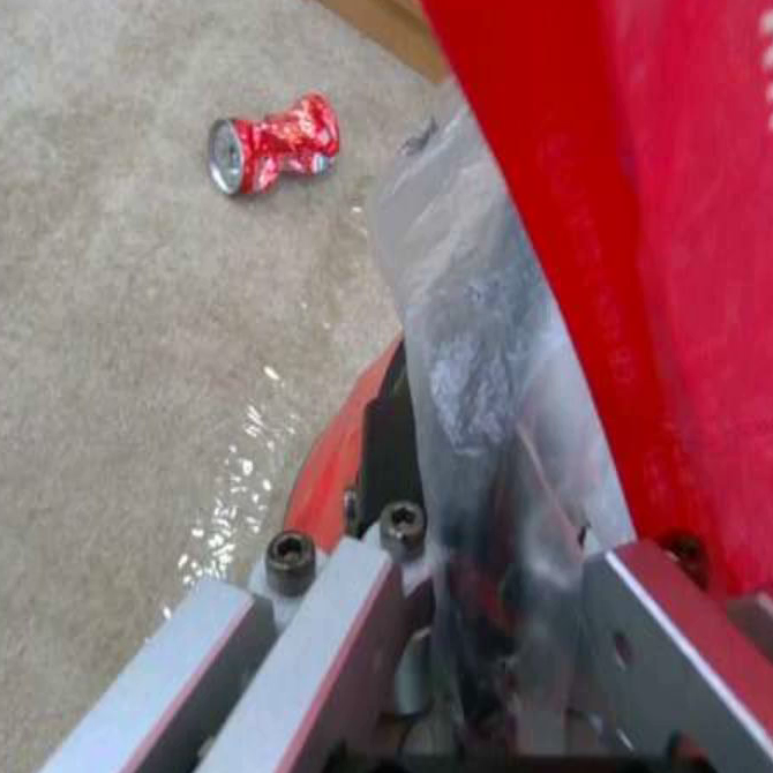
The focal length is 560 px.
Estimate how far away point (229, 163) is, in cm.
54.1
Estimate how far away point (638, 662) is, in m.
0.081
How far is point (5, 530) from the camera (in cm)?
36.8
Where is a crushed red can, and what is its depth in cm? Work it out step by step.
Location: (274, 141)
Opposite edges: (208, 166), (338, 128)
Size in the image = √((338 - 208)² + (166 - 128)²) = 135 px
True size ≈ 13.7 cm
Distance from the camera = focal length × true size / size in the image = 560 × 13.7 / 135 = 56.8 cm
